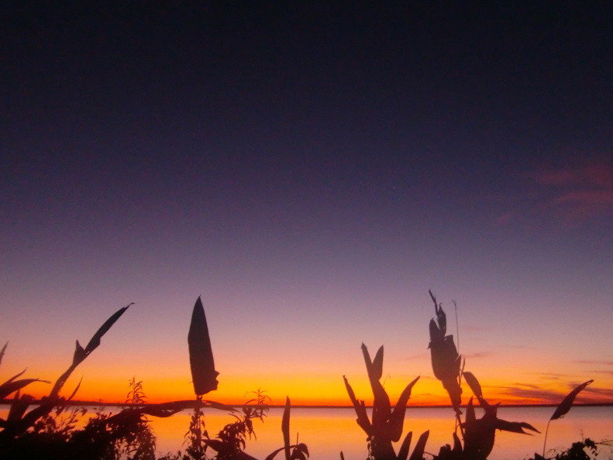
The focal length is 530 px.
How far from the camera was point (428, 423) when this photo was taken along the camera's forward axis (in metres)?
34.3

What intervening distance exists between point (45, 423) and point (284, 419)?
2.78 metres

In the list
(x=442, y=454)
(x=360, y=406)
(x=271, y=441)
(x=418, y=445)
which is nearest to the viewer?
(x=442, y=454)

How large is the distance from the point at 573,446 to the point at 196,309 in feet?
14.3

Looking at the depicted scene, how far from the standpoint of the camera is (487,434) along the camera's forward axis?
5.38 meters

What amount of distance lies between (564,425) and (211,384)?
30.5m

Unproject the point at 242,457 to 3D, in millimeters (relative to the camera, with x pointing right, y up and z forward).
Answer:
(-674, -2402, 5553)

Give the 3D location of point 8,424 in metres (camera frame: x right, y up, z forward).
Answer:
(-2.23, -1.47, 4.05)

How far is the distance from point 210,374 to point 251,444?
51.7ft

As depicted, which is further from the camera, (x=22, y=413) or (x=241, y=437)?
(x=241, y=437)

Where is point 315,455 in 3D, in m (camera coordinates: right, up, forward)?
(0.28, -6.53, 15.10)

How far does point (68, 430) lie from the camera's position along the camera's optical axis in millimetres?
4794

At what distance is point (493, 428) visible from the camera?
5.45m

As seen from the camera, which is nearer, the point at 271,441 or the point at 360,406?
the point at 360,406

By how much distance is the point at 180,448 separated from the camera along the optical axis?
1425cm

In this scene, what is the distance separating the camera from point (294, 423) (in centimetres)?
3519

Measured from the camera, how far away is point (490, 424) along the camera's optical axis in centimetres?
535

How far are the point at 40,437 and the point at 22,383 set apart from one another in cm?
67

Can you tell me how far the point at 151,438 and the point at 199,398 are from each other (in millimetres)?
2265

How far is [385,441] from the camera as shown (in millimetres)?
5712

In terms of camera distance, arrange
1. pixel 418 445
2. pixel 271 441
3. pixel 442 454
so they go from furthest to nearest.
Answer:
pixel 271 441 → pixel 418 445 → pixel 442 454

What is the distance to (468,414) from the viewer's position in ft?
19.8
